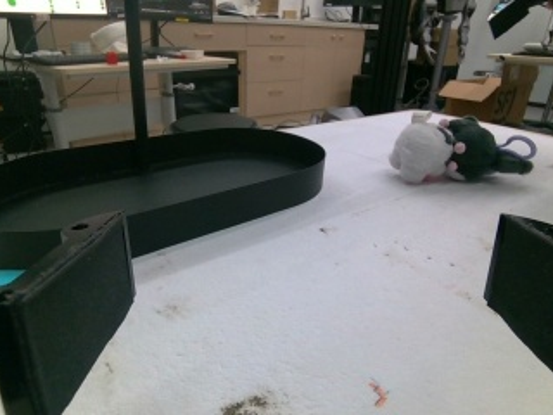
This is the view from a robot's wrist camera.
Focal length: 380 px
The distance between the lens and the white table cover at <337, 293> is 21.2 centimetres.
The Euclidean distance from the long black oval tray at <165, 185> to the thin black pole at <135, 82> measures 9.4 centimetres.
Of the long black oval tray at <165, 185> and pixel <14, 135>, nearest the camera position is the long black oval tray at <165, 185>.
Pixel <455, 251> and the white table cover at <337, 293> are 10.1 centimetres apart.
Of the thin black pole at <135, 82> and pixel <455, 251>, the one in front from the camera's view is pixel <455, 251>.
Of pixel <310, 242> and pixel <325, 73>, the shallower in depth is pixel <310, 242>.
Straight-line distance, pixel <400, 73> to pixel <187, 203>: 144.1 centimetres.
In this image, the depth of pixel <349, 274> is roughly 22.9 centimetres.
